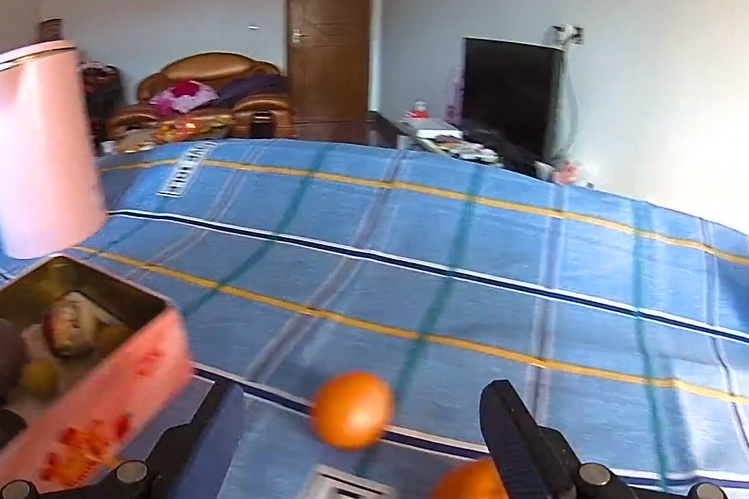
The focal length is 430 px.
How much jaw opening does the dimpled orange seen at (x=353, y=405) require?
3.7 centimetres
Depth-wise, which is further back, the dark television or the pink kettle?
the dark television
So how far is the dark television seen at (x=512, y=82) from the dimpled orange seen at (x=353, y=405)?
170.5 centimetres
Quick one: depth of the dimpled orange seen at (x=353, y=405)?
19.0 centimetres
